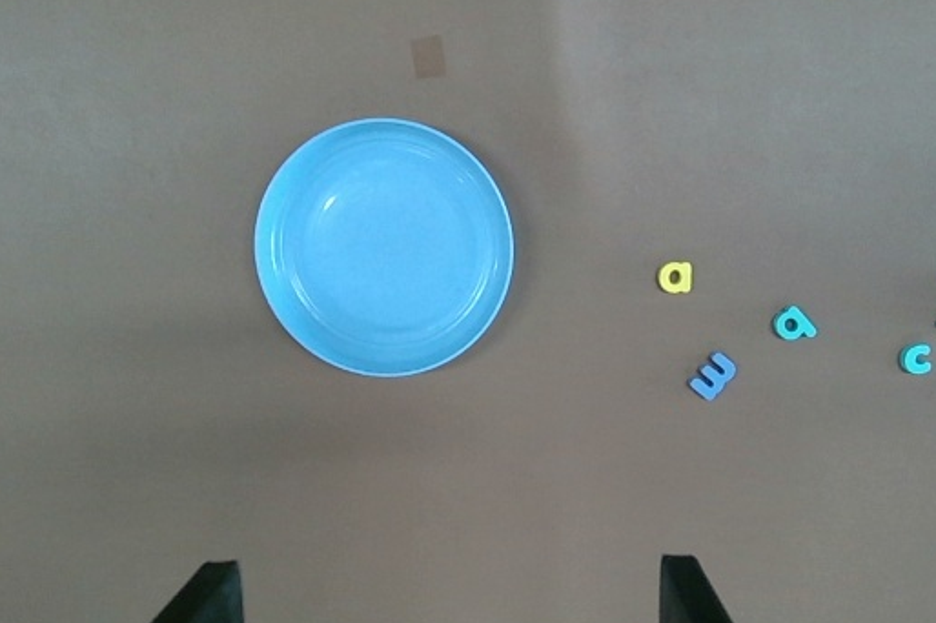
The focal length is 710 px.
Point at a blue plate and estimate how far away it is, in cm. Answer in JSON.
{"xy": [381, 228], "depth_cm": 55.5}
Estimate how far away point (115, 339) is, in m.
0.575
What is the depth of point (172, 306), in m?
0.571
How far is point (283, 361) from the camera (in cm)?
57.9
